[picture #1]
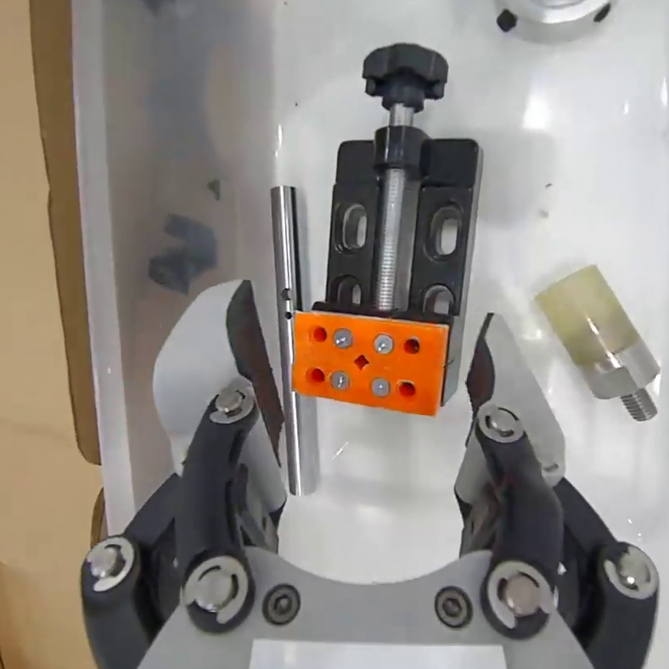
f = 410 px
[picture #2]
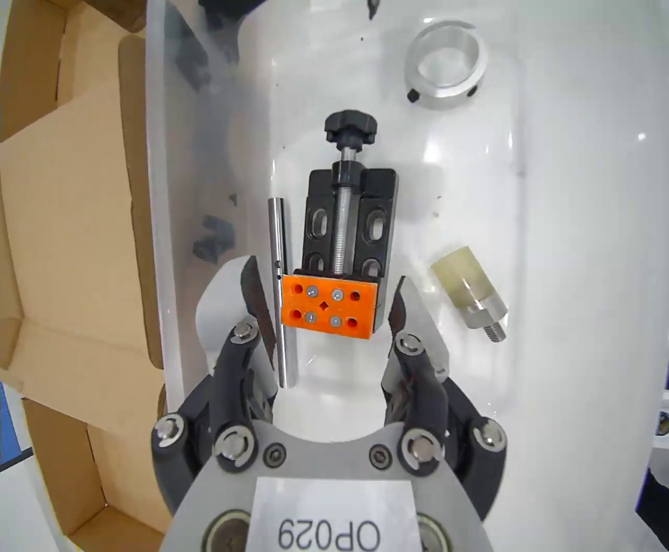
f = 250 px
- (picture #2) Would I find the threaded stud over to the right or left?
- Right.
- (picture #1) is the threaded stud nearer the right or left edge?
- Right.
